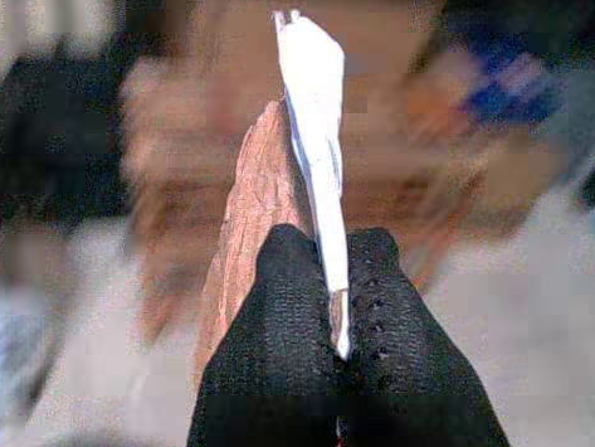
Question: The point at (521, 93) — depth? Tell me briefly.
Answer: 105.7 centimeters, roughly.

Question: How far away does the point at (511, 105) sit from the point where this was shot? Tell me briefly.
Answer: I'd estimate 106.1 centimeters.

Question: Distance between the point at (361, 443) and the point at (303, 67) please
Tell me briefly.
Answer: Roughly 7.1 centimeters in a straight line.

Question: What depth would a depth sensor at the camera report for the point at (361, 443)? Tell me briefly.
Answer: Looks like 6.4 centimeters.

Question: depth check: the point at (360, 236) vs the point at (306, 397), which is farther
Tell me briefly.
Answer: The point at (360, 236) is the farther one.

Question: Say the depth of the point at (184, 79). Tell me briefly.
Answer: 90.8 centimeters.

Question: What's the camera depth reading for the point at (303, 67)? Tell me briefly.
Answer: 10.3 centimeters.

